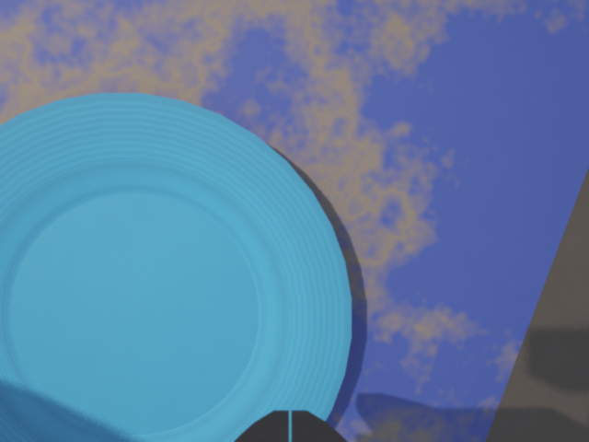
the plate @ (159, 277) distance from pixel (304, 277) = 7.4cm
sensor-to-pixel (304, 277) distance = 18.2cm
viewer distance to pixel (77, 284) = 18.5cm
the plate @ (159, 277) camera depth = 18.6cm
